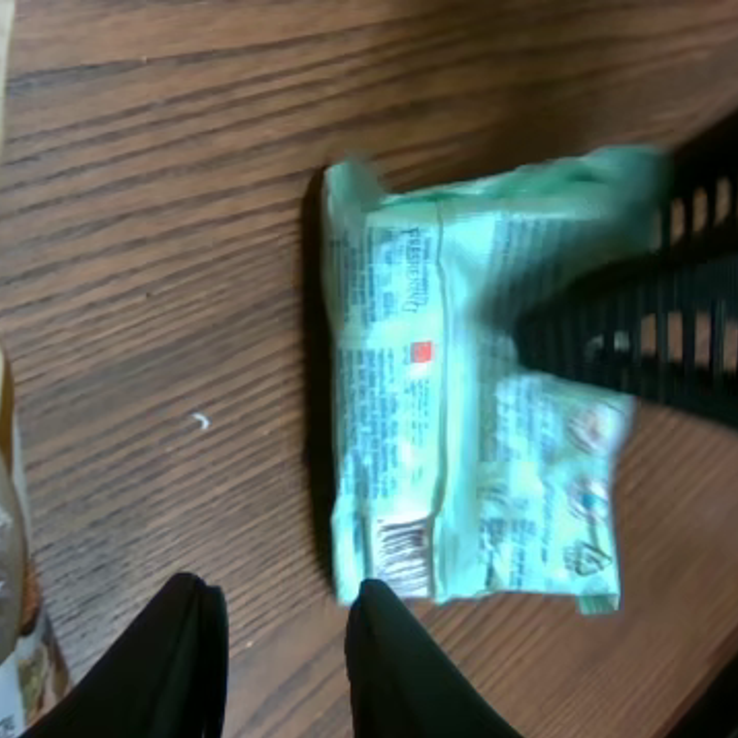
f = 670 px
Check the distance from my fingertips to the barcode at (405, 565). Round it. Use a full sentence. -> The distance from the fingertips to the barcode at (405, 565) is 10 centimetres.
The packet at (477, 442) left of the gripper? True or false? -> False
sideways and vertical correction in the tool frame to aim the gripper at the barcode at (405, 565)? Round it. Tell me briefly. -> You'd move 3 centimetres to the right and 6 centimetres down.
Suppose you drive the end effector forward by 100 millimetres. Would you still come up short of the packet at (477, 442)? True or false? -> False
